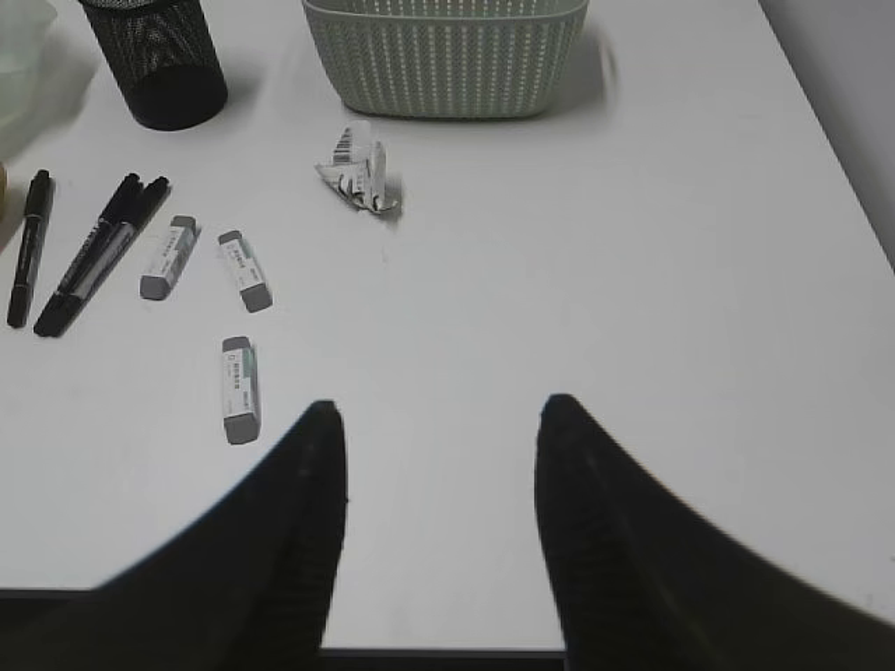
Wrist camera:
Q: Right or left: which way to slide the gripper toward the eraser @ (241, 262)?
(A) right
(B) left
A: B
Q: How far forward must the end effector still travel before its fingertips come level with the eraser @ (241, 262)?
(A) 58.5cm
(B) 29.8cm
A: B
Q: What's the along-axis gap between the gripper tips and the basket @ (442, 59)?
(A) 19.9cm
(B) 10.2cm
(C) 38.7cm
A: C
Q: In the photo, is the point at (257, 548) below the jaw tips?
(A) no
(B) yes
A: B
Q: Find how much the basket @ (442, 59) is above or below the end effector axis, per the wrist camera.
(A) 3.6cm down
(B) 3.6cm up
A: B
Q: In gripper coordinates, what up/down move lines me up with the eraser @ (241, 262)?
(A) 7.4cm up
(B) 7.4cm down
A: B
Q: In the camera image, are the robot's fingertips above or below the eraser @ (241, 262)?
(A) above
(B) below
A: B
